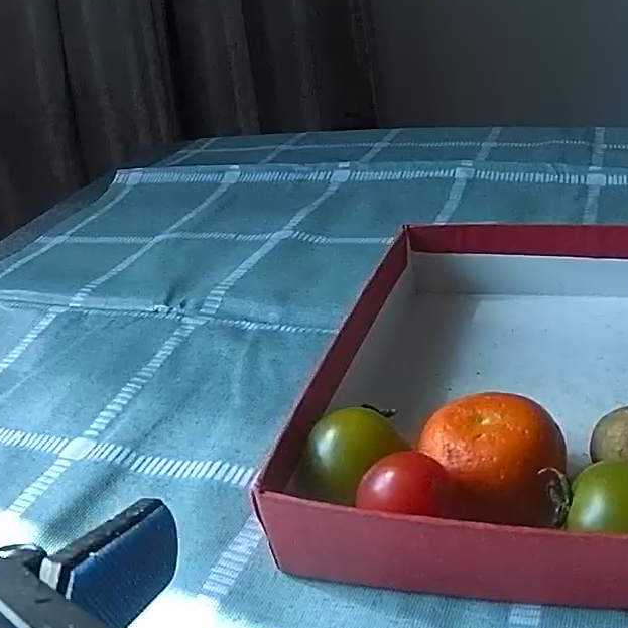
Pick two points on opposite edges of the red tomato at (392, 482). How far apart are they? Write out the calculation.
True size ≈ 2.4 cm
Endpoints: (360, 481), (447, 484)
Size in pixels = √((447 − 360)² + (484 − 481)²) = 87 px
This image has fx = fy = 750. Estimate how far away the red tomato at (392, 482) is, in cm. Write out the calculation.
Distance from the camera = focal length × true size / size in pixels = 750 × 2.4 / 87 = 20.7 cm
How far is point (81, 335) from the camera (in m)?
0.349
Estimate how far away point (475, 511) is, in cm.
20.3
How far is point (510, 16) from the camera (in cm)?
117.1
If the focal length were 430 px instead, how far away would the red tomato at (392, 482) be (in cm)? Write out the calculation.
Distance from the camera = focal length × true size / size in pixels = 430 × 2.4 / 87 = 11.9 cm
